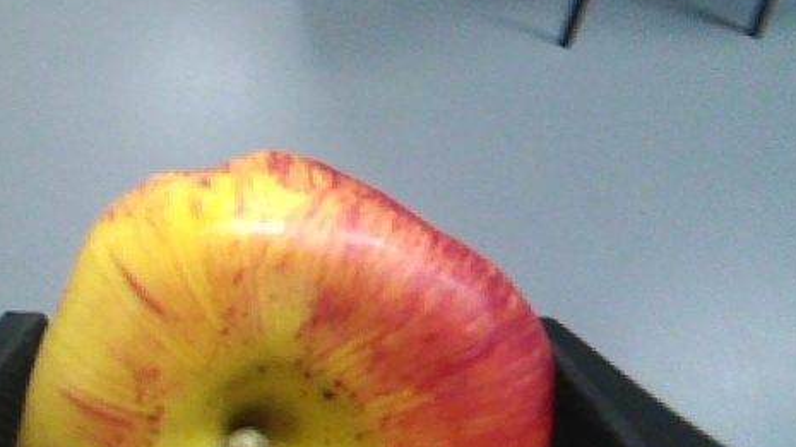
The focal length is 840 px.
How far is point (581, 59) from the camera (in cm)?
140.5
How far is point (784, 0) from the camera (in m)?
1.498
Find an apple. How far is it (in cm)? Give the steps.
Position in the image: (291, 389)
Endpoints: (31, 377), (552, 377)
Apparent size = 552 - 31 = 521 px
Real size ~ 6.1 cm
Distance from the camera = focal length * real size / apparent size = 840 * 6.1 / 521 = 9.8 cm
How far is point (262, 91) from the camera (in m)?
1.346
